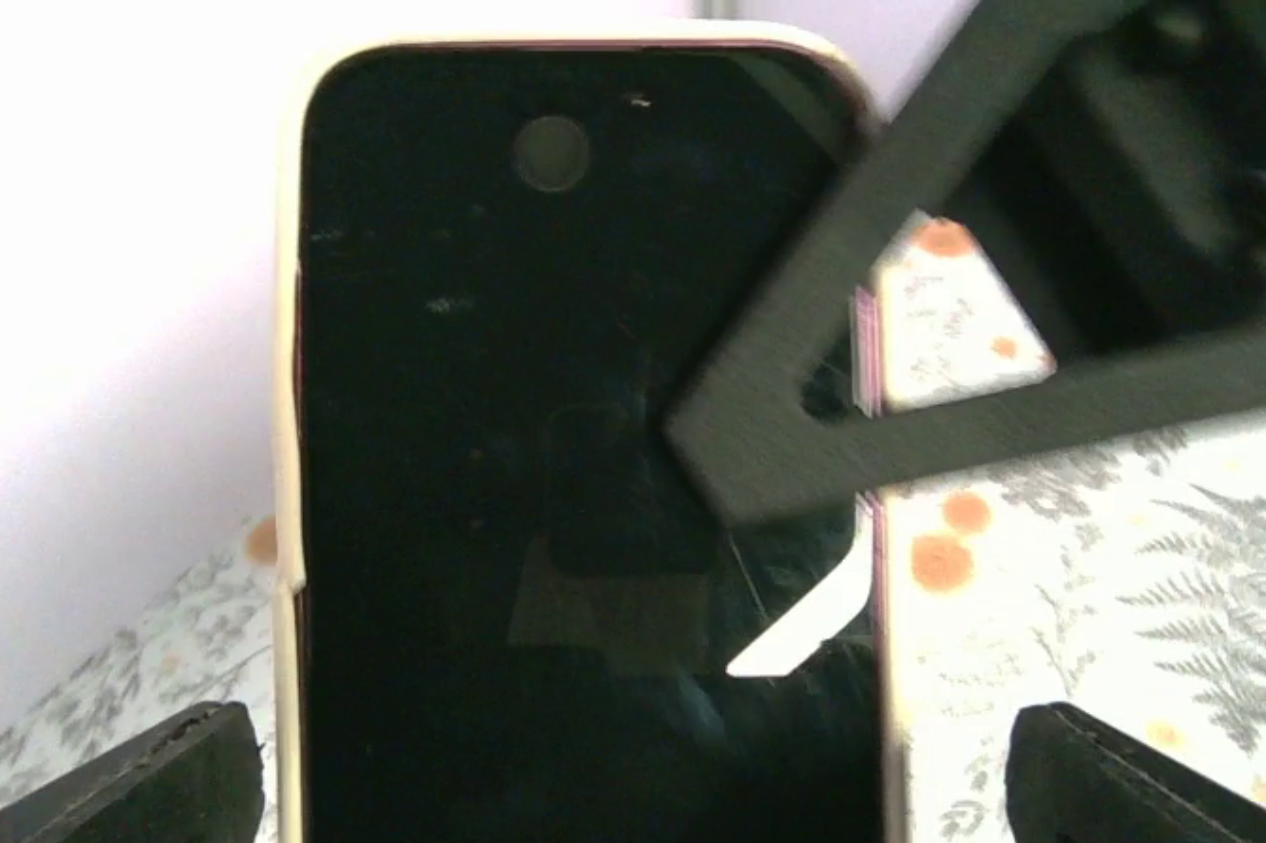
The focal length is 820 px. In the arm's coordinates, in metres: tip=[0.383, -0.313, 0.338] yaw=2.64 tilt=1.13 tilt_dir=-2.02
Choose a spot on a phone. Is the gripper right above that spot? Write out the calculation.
Phone: pixel (579, 713)
Spot straight below the gripper: (635, 748)
Offset right in the image ≈ -0.006 m
Offset up in the image ≈ 0.003 m
Image right, in the arm's axes = (cos(yaw), sin(yaw)) = (cos(2.64), sin(2.64)) = (-0.877, 0.481)
Image up, in the arm's axes = (-sin(yaw), cos(yaw)) = (-0.481, -0.877)
Move = offset right × image right + offset up × image up = -0.006 × (-0.877, 0.481) + 0.003 × (-0.481, -0.877) = (0.004, -0.006) m
Target = tip + move = (0.383, -0.313) + (0.004, -0.006) = (0.387, -0.319) m
Length of the move = √(0.004² + (-0.006)²) = 0.007 m
Lined up (within 0.02 m)? 0.007 < 0.02, so yes
